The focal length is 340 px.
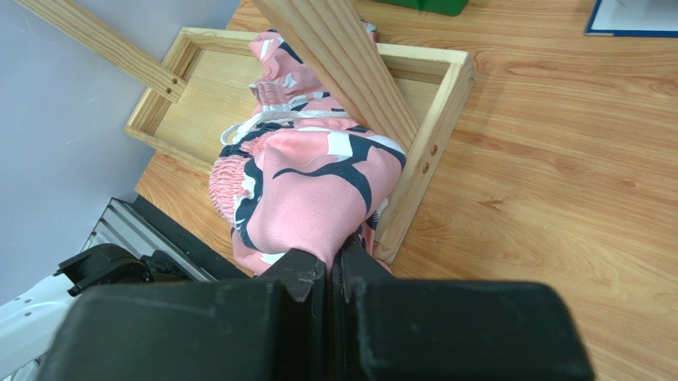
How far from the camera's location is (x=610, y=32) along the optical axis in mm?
344

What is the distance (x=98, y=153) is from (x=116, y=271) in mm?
353

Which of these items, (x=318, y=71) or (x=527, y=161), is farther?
(x=527, y=161)

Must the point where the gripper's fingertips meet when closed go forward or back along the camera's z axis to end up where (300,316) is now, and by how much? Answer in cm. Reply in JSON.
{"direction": "back", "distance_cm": 10.5}

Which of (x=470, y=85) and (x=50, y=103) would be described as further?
(x=50, y=103)

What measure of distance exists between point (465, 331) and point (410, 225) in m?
0.36

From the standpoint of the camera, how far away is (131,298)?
0.110ft

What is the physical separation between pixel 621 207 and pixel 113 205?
0.78 m

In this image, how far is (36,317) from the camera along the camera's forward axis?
0.33 meters

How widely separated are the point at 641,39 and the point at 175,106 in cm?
70.4

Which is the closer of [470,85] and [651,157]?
[651,157]

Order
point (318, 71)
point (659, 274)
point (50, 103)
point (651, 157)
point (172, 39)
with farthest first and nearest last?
point (172, 39)
point (50, 103)
point (651, 157)
point (659, 274)
point (318, 71)

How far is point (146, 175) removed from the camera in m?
0.65

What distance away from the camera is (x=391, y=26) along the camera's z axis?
0.48 metres

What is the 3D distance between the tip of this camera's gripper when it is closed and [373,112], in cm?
15.5

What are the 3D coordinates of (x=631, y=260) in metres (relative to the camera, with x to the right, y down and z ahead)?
(0.246, 0.059, 0.281)

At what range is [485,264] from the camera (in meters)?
0.33

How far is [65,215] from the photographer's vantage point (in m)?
0.63

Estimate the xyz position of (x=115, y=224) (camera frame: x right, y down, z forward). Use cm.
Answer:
(-41.6, 6.6, 64.4)

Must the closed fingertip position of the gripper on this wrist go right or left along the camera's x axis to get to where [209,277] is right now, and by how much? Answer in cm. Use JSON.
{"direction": "left", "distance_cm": 18.2}

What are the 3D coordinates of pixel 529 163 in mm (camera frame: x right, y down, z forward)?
(196, -26, 342)

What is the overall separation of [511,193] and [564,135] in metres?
0.08

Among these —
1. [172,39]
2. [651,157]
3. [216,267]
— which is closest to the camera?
[651,157]

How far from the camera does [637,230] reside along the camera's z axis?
0.935ft

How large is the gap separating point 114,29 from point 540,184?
2.166 feet

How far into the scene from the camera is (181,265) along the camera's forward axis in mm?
523

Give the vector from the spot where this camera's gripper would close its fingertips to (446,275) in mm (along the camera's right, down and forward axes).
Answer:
(113, 70, 194)
